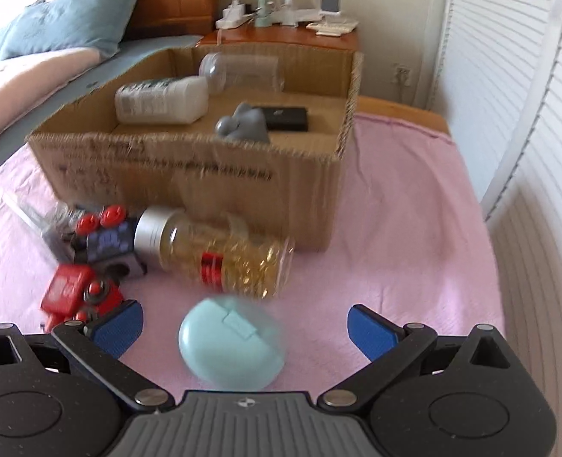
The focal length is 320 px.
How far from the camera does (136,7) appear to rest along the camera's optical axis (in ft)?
2.949

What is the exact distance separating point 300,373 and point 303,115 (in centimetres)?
23.1

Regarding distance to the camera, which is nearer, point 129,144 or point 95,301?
point 95,301

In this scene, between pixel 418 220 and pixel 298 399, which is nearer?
pixel 298 399

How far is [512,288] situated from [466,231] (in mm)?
297

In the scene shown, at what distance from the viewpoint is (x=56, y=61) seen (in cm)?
64.4

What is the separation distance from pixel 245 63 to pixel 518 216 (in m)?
0.474

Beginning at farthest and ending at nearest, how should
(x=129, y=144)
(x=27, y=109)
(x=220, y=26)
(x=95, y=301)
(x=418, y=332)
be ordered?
(x=220, y=26), (x=27, y=109), (x=129, y=144), (x=95, y=301), (x=418, y=332)

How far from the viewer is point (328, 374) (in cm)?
16.0

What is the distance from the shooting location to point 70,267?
17.0 cm

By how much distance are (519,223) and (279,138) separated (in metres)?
0.423

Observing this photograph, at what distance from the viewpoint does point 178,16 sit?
91.8 cm

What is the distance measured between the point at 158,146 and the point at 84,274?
0.297 ft

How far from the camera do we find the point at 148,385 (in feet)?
0.192

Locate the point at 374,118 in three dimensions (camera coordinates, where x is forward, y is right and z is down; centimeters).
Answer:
(34.9, 11.2, -12.9)

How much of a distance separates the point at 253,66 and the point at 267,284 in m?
0.268

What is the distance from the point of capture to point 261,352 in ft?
0.486

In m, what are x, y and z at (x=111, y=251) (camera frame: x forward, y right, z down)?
(0.181, -0.106, 0.015)

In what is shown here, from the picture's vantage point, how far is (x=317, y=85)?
358 mm

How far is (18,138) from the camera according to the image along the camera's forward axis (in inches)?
20.09

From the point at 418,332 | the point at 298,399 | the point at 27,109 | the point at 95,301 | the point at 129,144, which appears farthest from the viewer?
the point at 27,109

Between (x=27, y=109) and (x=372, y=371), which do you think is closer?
(x=372, y=371)

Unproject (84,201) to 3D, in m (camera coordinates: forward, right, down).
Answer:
(0.232, -0.165, -0.023)
